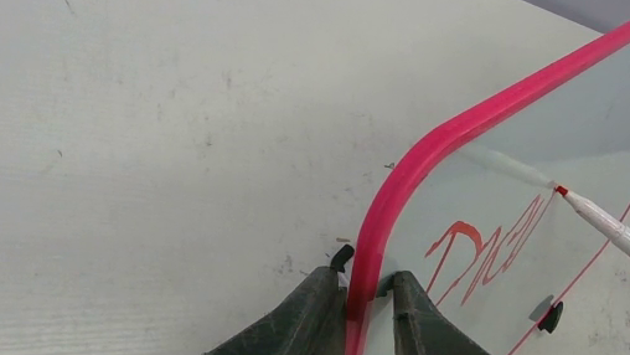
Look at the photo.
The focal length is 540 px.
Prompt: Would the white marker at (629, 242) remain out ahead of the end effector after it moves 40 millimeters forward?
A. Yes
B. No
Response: A

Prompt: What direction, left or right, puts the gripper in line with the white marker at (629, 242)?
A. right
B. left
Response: A

